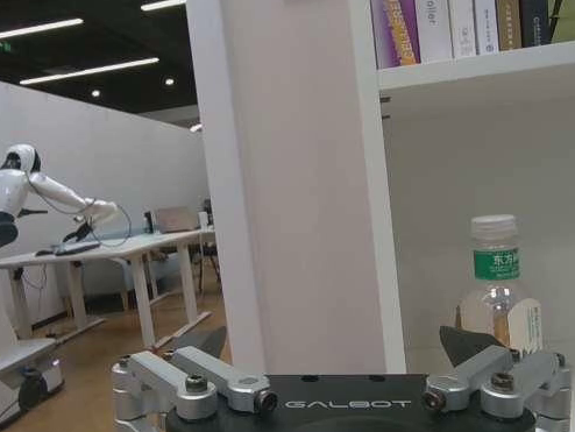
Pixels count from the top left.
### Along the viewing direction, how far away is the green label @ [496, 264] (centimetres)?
About 40.7 centimetres.

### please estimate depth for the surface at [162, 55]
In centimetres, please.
Its depth is about 674.5 centimetres.

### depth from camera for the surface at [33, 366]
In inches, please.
Roughly 96.7 inches from the viewpoint.

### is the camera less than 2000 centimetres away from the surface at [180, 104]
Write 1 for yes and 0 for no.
1

